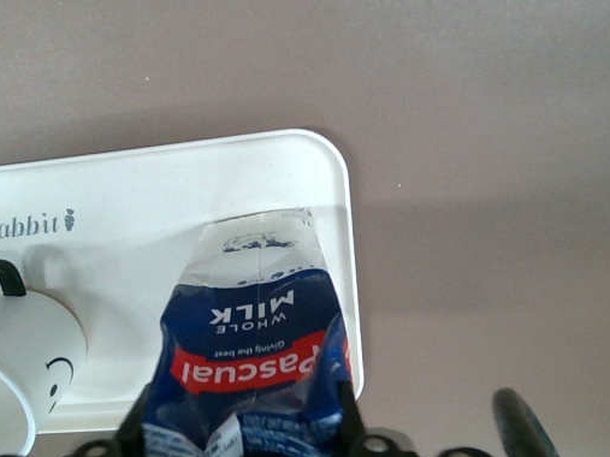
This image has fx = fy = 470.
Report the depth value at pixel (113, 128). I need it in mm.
It's 296 millimetres away.

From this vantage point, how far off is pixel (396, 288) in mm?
Its depth is about 336 millimetres.

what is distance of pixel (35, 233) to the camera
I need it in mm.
The depth is 315 millimetres.

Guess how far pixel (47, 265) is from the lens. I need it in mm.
I'd estimate 324 millimetres.

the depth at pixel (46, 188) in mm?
About 305 millimetres.

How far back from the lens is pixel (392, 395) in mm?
Somewhere near 369 millimetres.

